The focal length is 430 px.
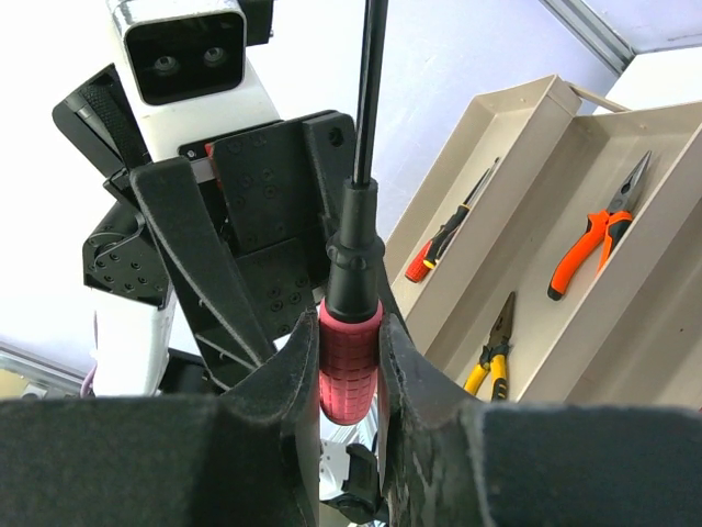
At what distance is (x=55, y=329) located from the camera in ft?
2.550

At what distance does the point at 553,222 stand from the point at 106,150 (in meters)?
0.430

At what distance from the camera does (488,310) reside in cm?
49.5

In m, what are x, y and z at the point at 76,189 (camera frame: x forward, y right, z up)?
(0.697, -0.457, 0.130)

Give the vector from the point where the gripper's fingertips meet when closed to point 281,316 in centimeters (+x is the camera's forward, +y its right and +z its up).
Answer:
(6.1, -3.5, -0.5)

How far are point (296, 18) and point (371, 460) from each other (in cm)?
66.4

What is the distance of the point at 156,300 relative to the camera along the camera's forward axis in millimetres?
308

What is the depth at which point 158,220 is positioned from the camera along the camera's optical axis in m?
0.157

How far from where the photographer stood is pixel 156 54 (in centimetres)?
15.6

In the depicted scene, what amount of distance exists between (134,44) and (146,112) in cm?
3.0

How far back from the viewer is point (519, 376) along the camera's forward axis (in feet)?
1.353

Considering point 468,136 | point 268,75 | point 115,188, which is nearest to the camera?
point 115,188

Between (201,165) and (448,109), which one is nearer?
(201,165)

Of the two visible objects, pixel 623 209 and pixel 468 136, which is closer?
pixel 623 209

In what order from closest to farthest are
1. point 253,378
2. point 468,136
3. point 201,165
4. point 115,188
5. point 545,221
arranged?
point 253,378
point 201,165
point 115,188
point 545,221
point 468,136

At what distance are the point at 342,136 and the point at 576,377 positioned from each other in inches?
11.71

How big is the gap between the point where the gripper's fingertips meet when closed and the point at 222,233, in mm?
78

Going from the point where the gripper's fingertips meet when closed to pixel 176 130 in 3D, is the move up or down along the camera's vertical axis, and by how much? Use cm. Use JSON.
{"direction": "up", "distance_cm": 7.5}

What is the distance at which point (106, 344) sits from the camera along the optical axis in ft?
1.193

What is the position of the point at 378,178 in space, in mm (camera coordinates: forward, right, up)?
(765, 43, 160)

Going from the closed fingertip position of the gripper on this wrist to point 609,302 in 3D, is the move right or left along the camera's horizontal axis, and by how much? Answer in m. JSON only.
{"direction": "right", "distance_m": 0.208}

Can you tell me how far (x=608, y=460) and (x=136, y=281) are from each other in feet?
1.018

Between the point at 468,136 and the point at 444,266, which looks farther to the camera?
the point at 468,136

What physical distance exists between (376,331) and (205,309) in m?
0.094

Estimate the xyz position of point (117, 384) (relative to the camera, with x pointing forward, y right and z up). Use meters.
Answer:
(0.405, -0.225, -0.111)

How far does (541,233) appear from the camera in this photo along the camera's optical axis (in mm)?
480

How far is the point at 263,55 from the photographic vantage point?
0.671 meters
